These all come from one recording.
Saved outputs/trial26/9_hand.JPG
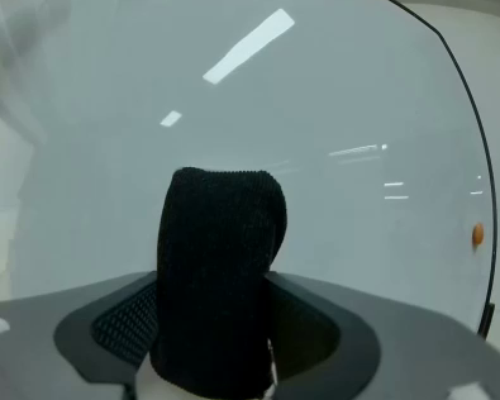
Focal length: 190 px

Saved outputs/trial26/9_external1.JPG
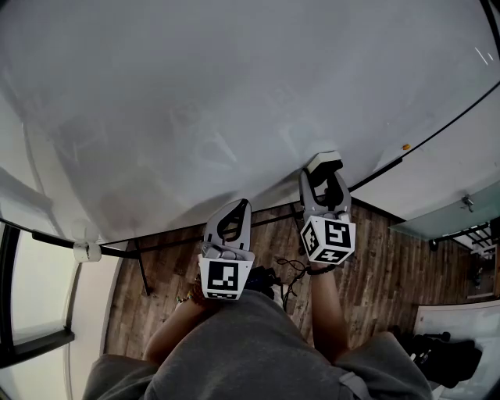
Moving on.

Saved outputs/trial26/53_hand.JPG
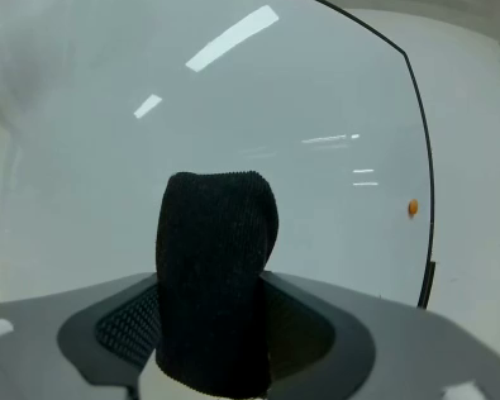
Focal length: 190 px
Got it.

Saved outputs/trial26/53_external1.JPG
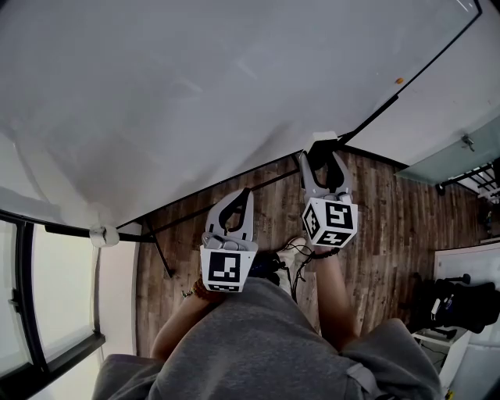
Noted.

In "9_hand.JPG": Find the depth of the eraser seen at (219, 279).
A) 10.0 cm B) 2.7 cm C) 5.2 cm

A

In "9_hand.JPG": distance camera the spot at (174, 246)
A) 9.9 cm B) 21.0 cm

A

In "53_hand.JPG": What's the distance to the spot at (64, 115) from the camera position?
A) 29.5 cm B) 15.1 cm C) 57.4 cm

B

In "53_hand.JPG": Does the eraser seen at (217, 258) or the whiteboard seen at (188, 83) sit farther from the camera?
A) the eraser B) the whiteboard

B

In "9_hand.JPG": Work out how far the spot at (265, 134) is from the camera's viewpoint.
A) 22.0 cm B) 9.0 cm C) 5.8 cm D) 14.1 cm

D

